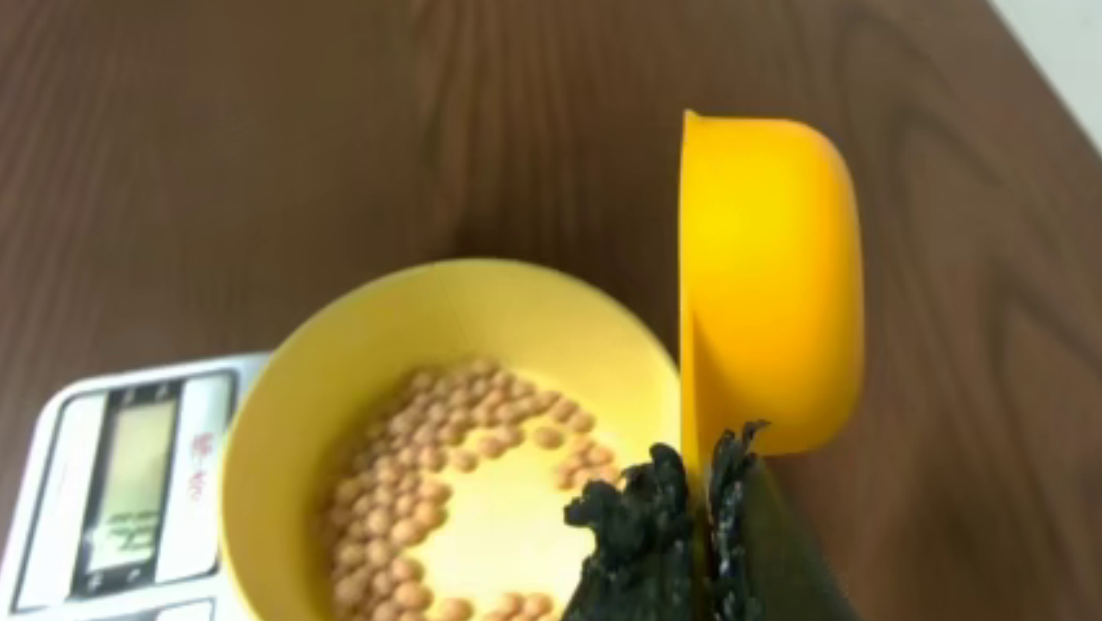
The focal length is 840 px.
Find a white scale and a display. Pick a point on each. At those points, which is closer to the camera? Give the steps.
White scale: pixel (117, 614), depth ≈ 23.7 cm
Display: pixel (140, 446), depth ≈ 26.6 cm
Compare the depths: 23.7 < 26.6
Closer: white scale
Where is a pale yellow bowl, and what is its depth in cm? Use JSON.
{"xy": [451, 311], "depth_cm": 26.0}
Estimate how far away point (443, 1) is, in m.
0.45
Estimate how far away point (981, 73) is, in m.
0.49
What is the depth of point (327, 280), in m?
0.34
